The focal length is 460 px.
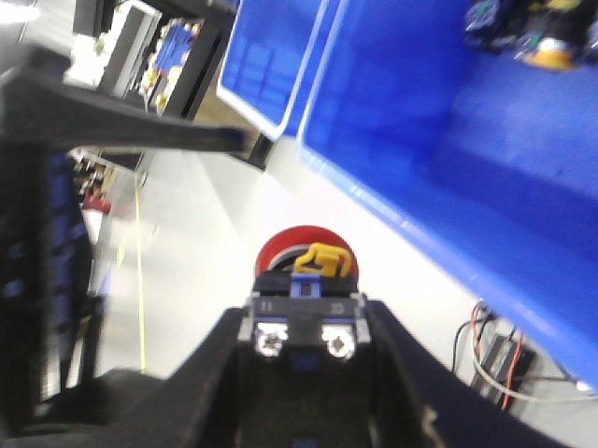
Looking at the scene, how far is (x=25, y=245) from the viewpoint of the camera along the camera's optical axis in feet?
0.527

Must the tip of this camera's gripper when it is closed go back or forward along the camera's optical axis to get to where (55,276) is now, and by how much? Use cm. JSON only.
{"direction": "forward", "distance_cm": 5.6}

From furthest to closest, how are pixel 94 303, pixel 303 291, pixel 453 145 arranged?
pixel 453 145 > pixel 94 303 > pixel 303 291

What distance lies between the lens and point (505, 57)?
449 mm

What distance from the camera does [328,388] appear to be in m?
0.091

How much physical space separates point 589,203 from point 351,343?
337mm

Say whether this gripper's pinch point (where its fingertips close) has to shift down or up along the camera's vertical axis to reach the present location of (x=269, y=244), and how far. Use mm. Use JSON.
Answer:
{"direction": "up", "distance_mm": 21}

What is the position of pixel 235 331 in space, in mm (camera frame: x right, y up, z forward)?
(-13, -26, 99)

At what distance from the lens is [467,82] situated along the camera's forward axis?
1.603 ft

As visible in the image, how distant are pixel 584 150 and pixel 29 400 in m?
0.395

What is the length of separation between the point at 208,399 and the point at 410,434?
0.101ft

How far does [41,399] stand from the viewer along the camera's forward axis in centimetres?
16.9

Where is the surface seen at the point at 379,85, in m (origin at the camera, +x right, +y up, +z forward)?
(0.084, 0.129, 0.467)

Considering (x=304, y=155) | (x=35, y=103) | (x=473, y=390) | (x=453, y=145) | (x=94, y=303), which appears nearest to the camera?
(x=473, y=390)

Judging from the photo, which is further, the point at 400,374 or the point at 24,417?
the point at 24,417

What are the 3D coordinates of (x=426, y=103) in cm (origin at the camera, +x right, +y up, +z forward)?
(13.9, 11.7, 49.2)

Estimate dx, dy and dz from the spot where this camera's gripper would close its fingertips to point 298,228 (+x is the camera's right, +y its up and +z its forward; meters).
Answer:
(-0.002, 0.026, 0.051)

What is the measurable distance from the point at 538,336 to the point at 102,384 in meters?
0.176

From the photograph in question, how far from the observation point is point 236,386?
78 mm

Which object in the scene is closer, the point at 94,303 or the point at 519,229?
the point at 94,303

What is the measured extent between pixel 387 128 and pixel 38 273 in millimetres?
388

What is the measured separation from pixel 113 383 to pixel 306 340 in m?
0.115

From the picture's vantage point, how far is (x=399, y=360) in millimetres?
83

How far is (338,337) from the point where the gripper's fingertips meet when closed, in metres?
0.025

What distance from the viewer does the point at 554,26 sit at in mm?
342

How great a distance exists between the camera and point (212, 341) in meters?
0.095

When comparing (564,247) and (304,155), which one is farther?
(304,155)
